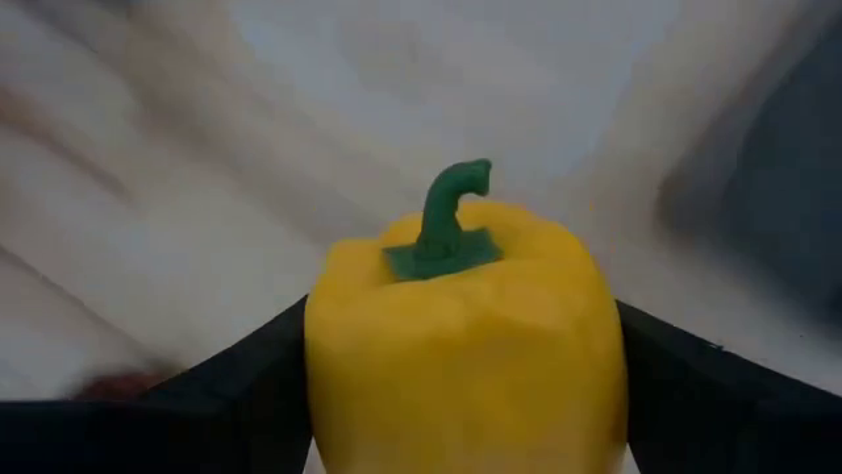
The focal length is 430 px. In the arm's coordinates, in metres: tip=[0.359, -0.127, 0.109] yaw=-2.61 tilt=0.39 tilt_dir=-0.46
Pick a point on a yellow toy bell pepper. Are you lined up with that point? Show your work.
Yellow toy bell pepper: pixel (466, 364)
Spot straight below the gripper: (467, 312)
Gap right in the image ≈ 0.003 m
Gap up in the image ≈ -0.004 m
Image right, in the arm's axes = (cos(yaw), sin(yaw)) = (cos(-2.61), sin(-2.61)) = (-0.862, -0.507)
Image up, in the arm's axes = (-sin(yaw), cos(yaw)) = (0.507, -0.862)
Move = gap right × image right + gap up × image up = 0.003 × (-0.862, -0.507) + (-0.004) × (0.507, -0.862) = (-0.005, 0.002) m
Goal = tip + move = (0.359, -0.127) + (-0.005, 0.002) = (0.354, -0.125) m
Length of the move = √((-0.005)² + 0.002²) = 0.005 m
Lined up (within 0.02 m)? 0.005 < 0.02, so yes
